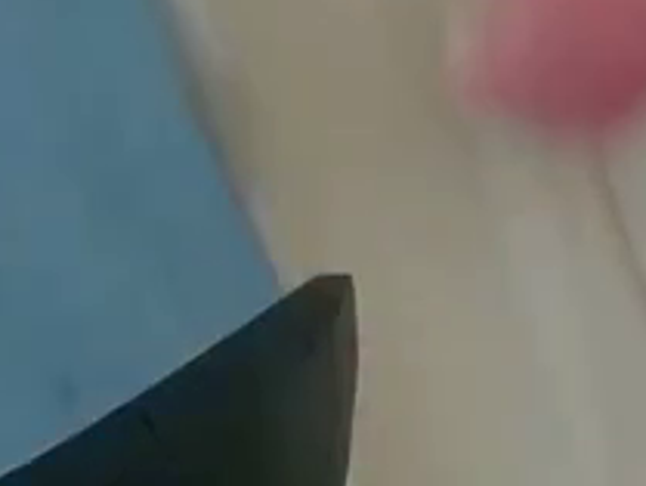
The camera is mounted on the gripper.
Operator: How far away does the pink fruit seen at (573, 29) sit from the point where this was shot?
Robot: 14.9 cm
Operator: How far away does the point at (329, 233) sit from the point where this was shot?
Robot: 16.5 cm
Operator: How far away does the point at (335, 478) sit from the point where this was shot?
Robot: 9.7 cm
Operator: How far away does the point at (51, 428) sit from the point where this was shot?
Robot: 18.2 cm
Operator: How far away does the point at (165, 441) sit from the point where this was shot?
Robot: 7.2 cm
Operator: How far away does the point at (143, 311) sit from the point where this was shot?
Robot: 17.2 cm
